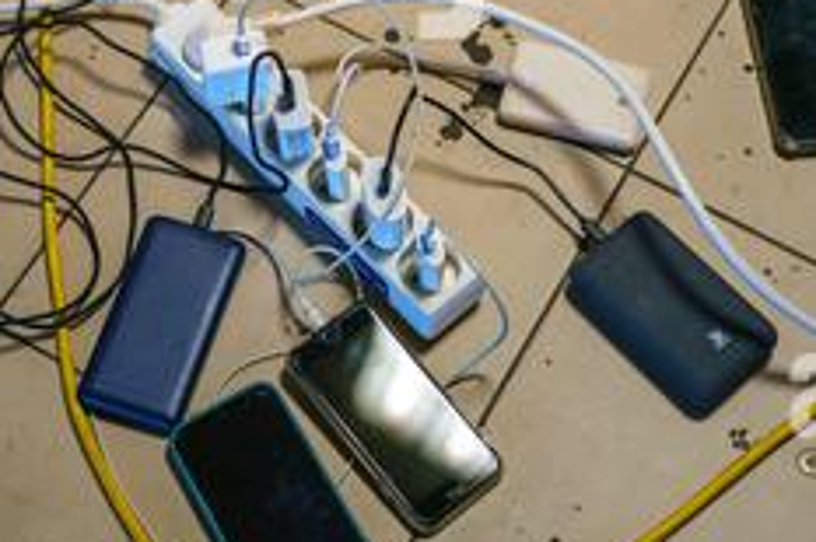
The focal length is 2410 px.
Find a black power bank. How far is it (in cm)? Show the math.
Pixel: (159, 323)
Endpoints: (120, 421), (201, 229)
Apparent size = sqrt((201 - 120)^2 + (421 - 229)^2) = 208 px
Actual size ≈ 13.3 cm
Distance from the camera = focal length * actual size / apparent size = 2410 * 13.3 / 208 = 154.1 cm
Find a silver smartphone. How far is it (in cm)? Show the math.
Pixel: (393, 421)
Endpoints: (316, 333), (467, 505)
Apparent size = sqrt((467 - 316)^2 + (505 - 333)^2) = 229 px
Actual size ≈ 14.2 cm
Distance from the camera = focal length * actual size / apparent size = 2410 * 14.2 / 229 = 149.4 cm
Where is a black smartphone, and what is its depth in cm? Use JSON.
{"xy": [274, 515], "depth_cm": 147.3}
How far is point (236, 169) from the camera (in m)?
1.603
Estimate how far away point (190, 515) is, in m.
1.497
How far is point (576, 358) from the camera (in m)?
1.534
